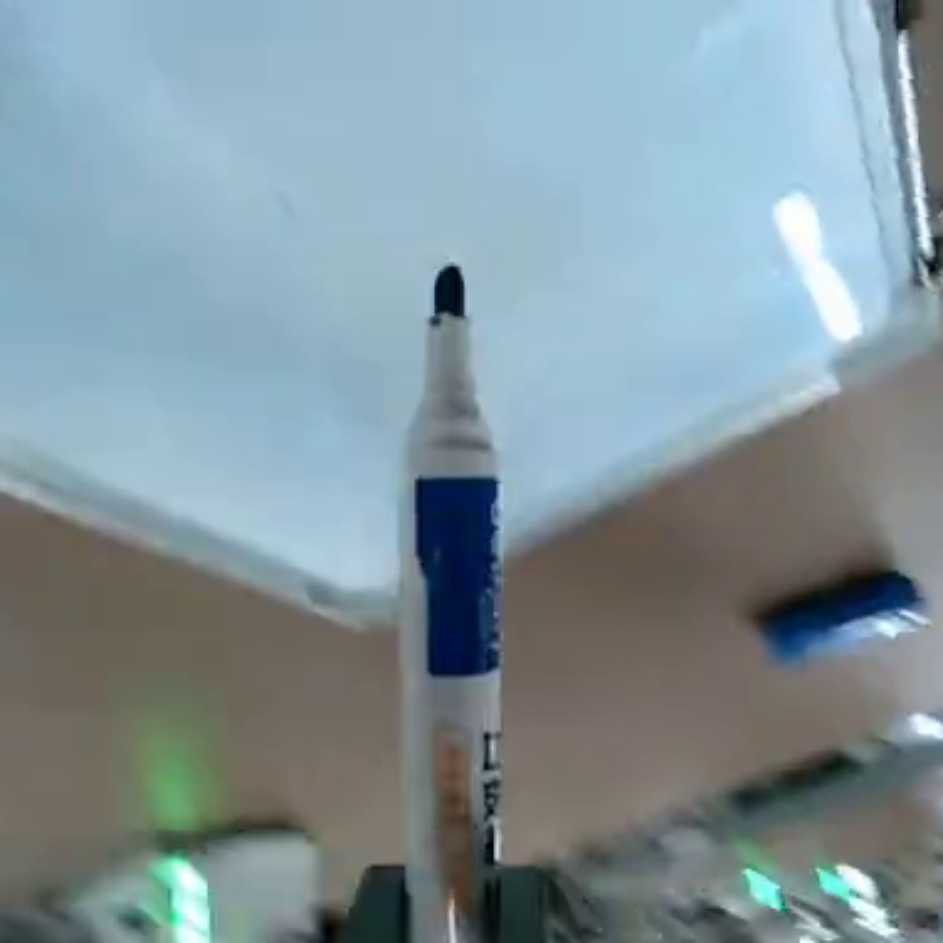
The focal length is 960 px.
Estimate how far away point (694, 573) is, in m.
0.601
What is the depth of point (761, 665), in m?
0.836
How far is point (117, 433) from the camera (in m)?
0.318
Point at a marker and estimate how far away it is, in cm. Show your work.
Location: (450, 462)
Opposite edges: (404, 723), (497, 722)
Span in pixels = sqrt((497 - 404)^2 + (723 - 722)^2) = 93 px
Actual span: about 1.3 cm
Depth = focal length * actual span / span in pixels = 960 * 1.3 / 93 = 13.4 cm
